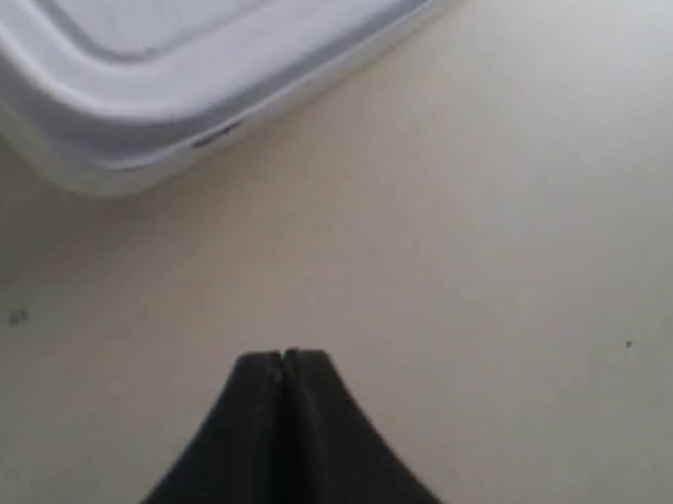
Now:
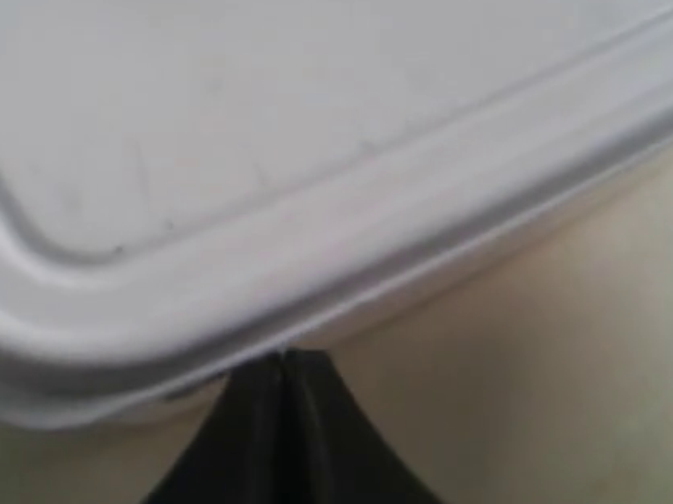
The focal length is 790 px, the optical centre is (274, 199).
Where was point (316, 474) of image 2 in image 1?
on the gripper
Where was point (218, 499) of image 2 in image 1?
on the gripper
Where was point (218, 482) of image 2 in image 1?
on the gripper
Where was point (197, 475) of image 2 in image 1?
on the gripper
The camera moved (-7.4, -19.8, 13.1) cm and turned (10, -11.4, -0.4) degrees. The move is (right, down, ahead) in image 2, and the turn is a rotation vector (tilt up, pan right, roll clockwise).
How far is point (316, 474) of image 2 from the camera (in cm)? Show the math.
Match in image 1: it moves with the camera, so can't triangulate
Depth ≈ 8.2 cm
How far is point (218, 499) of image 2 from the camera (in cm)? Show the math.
Match in image 1: it moves with the camera, so can't triangulate
Depth ≈ 7.7 cm
